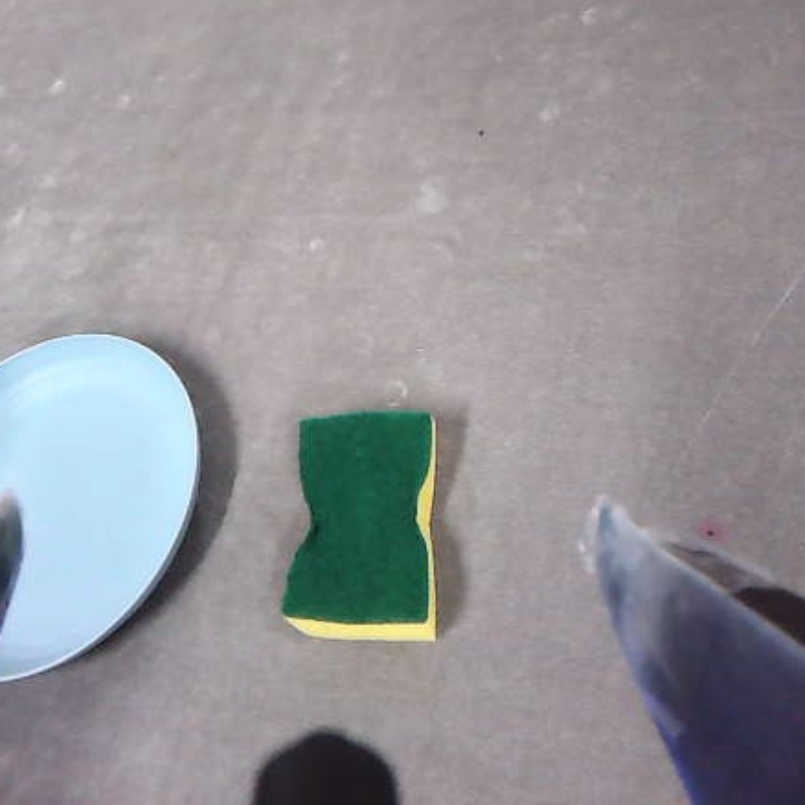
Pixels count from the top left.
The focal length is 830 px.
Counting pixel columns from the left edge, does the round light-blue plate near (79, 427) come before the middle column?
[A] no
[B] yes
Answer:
B
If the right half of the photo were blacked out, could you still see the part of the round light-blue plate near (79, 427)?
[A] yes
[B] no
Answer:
A
